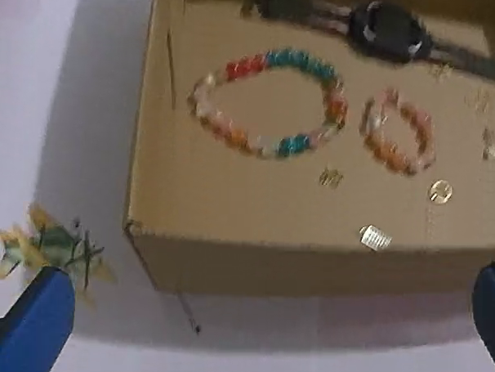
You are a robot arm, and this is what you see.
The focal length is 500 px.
Find the true width of the jewelry at <282, 56>. Answer in cm.
9.1 cm

Where along the depth axis is the jewelry at <282, 56>, counting from the camera? Answer in cm.
32.0 cm

